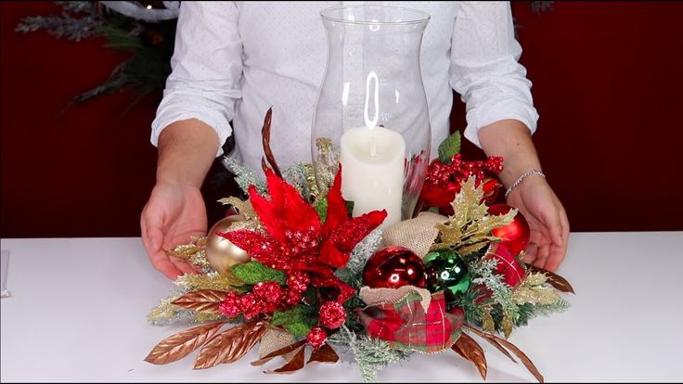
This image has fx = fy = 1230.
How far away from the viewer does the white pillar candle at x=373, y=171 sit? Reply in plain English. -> 1.5 m or so.
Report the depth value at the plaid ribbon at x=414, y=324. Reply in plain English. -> Around 1.4 m.
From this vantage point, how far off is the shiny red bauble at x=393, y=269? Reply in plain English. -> Roughly 1.5 m from the viewpoint.
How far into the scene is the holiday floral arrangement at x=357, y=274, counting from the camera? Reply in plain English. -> It's about 1.5 m away.
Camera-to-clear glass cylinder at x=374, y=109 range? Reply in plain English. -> About 1.5 m.
